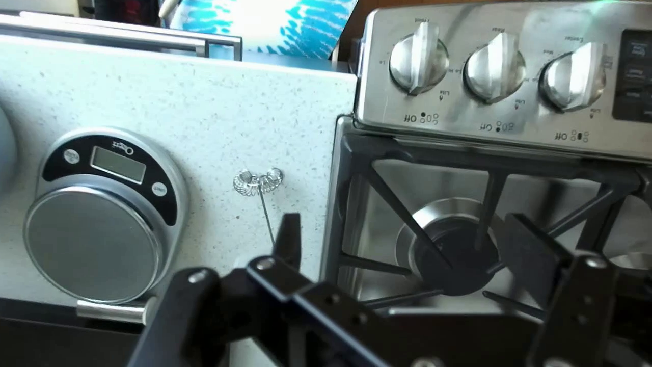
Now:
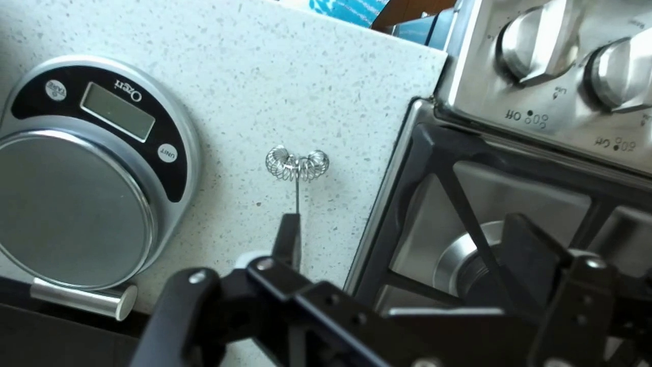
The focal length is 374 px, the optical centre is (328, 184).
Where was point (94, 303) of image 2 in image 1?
[125, 314]
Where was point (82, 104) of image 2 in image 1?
[92, 163]
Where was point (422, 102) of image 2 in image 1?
[343, 118]
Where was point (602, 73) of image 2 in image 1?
[471, 74]
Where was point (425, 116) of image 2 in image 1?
[349, 128]
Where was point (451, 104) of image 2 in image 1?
[361, 117]
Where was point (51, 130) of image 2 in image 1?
[72, 186]
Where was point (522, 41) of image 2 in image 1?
[402, 61]
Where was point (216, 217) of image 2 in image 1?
[208, 233]
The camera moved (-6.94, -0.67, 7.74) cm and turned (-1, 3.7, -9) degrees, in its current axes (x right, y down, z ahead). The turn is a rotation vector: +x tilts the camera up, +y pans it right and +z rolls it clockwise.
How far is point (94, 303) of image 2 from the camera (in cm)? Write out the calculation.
In image 1: (125, 314)
Lens distortion: small
With the camera's turn undone = (125, 314) rotated by (1, -3.7, 9) degrees = (76, 275)
Parallax in y = 275 - 303 = -28 px
Pixels from centre = 275 - 184 = 91 px
Depth = (focal length * move down - pixels from centre * move ahead) / parallax = (374 * (-0.67) - 91 * 7.74) / (-28) = (-250.58 - 704.34) / (-28) = -954.92 / (-28) = 34.1 cm
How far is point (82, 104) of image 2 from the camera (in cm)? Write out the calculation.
In image 1: (92, 163)
Lens distortion: small
With the camera's turn undone = (92, 163) rotated by (1, -3.7, 9) degrees = (63, 115)
Parallax in x = 63 - 82 = -19 px
Pixels from centre = 63 - 328 = -265 px
Depth = (focal length * move right - pixels from centre * move ahead) / parallax = (374 * (-6.94) - (-265) * 7.74) / (-19) = (-2595.56 - (-2051.1)) / (-19) = -544.46 / (-19) = 28.7 cm
